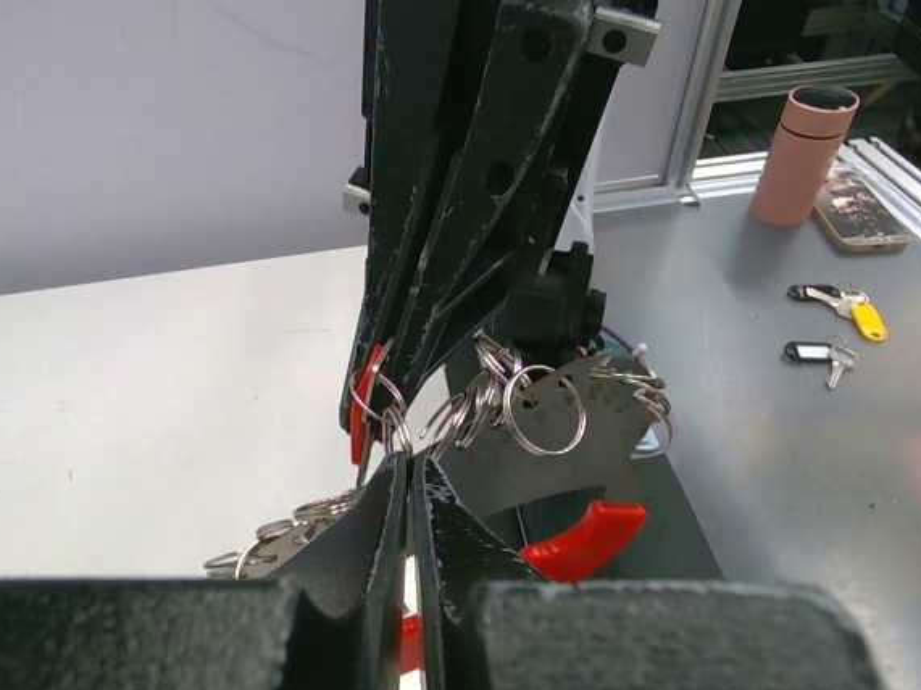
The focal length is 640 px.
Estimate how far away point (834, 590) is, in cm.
43.8
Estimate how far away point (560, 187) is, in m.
0.19
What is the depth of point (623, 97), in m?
0.70
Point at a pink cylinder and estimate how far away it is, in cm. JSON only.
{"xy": [816, 120], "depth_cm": 62.7}
